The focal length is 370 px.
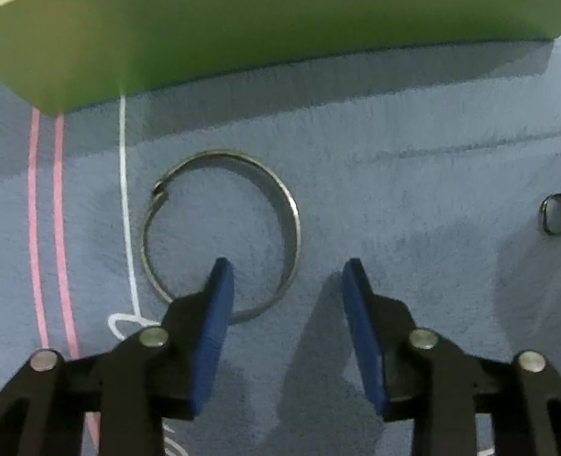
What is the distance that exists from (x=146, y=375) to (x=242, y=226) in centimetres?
7.4

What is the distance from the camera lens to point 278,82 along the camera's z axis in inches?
5.61

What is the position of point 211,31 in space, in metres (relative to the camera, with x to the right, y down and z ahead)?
(-0.023, -0.064, 0.110)

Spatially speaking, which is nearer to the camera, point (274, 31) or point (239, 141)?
point (274, 31)

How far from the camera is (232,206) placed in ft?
0.449

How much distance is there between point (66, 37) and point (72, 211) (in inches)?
2.74

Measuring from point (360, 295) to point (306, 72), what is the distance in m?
0.093

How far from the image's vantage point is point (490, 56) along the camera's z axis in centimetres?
14.9

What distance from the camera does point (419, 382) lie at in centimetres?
7.2

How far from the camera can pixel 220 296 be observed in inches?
4.22

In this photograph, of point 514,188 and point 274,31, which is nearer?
point 274,31

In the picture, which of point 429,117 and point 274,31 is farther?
point 429,117

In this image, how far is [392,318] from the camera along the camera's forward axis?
92 mm

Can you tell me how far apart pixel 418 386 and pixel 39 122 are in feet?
0.559

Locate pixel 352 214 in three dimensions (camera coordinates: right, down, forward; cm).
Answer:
(2.7, -0.5, 13.8)

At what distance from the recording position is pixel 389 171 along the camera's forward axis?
0.141 meters

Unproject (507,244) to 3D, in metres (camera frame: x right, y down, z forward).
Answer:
(0.097, 0.010, 0.139)

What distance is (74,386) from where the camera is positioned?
0.226 feet

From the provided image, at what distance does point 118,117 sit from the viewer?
0.453 ft

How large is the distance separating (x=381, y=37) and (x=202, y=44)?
0.073 meters

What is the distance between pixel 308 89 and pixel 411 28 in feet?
0.169
